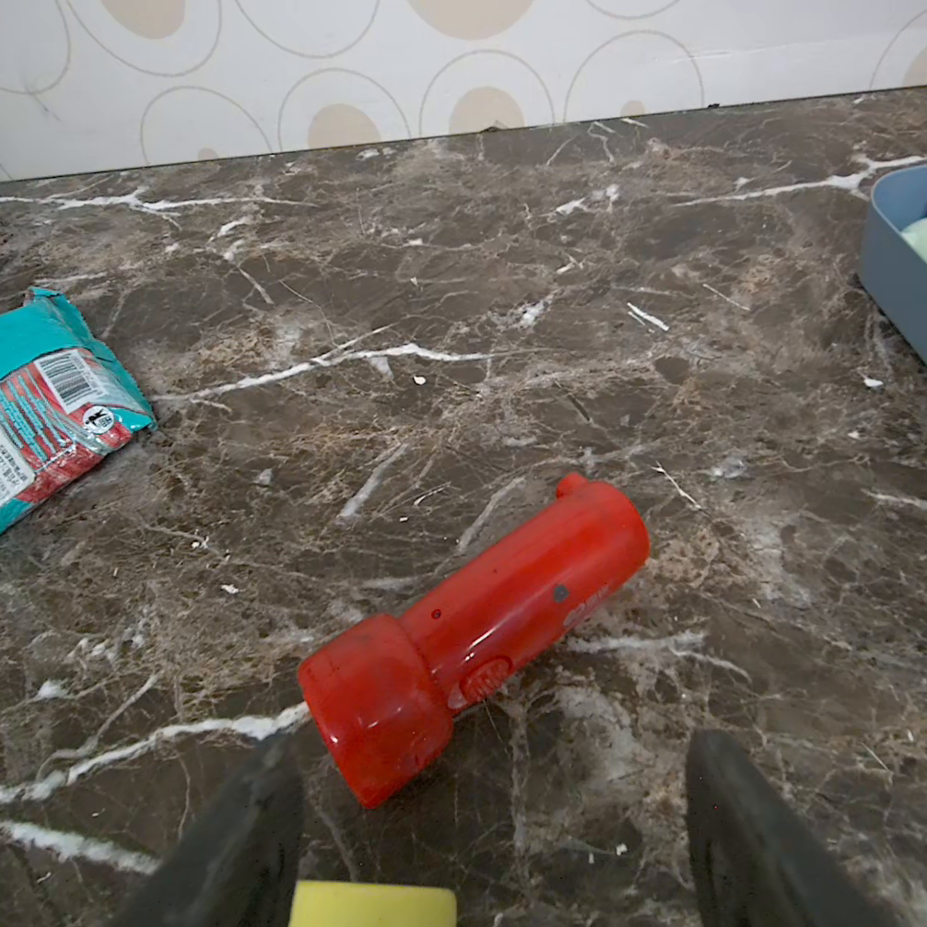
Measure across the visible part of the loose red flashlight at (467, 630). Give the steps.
Real span ~ 11.8 cm
Endpoints: (327, 745), (629, 500)
Apparent span = sqrt((629 - 327)**2 + (745 - 500)**2) = 389 px
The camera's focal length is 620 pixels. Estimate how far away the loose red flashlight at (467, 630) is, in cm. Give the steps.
Distance = focal length * real span / apparent span = 620 * 11.8 / 389 = 18.8 cm
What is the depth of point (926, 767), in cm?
18.8
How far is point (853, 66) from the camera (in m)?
0.453
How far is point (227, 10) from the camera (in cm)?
42.9
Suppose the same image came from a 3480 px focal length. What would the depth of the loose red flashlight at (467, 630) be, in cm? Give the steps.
Distance = focal length * real span / apparent span = 3480 * 11.8 / 389 = 105.6 cm
